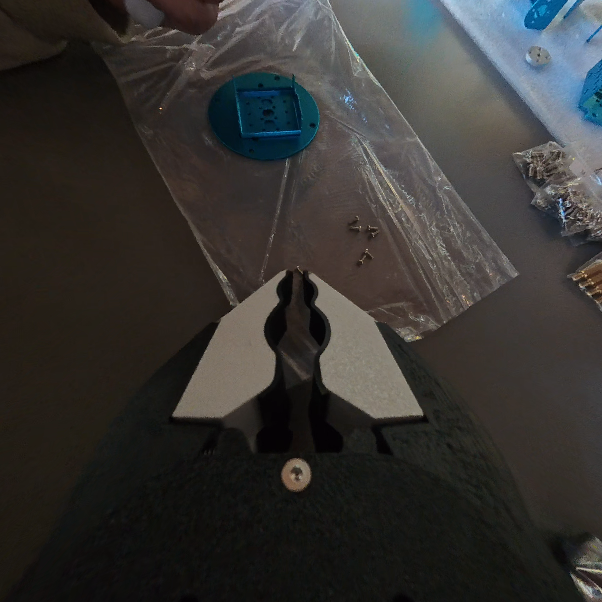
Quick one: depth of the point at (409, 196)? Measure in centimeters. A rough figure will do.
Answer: 18 cm
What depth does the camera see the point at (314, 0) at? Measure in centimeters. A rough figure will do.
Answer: 22 cm
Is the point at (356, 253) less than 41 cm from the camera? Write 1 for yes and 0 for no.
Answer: 1
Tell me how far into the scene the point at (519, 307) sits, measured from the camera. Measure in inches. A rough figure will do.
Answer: 6 in
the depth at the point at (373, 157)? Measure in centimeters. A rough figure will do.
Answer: 18 cm
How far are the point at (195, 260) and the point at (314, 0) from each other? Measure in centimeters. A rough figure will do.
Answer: 26 cm
